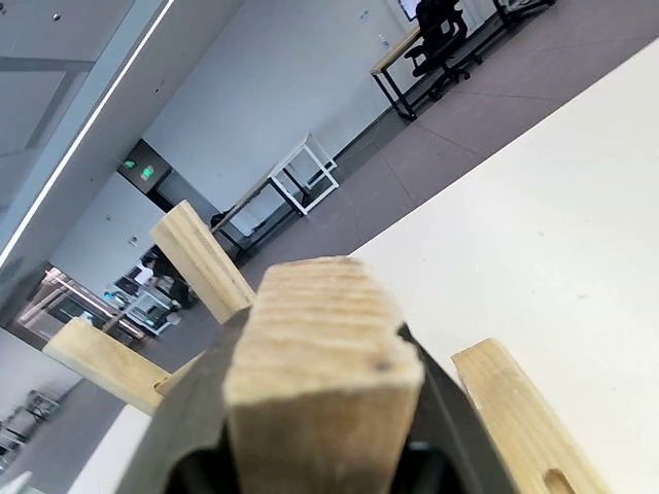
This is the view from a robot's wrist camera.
* **distance from camera to the surface at (140, 465):** 5.6 cm.
* **the surface at (166, 412) observed depth:** 6.5 cm.
* **camera proximity the surface at (601, 393) vs the surface at (172, 398):** The surface at (172, 398).
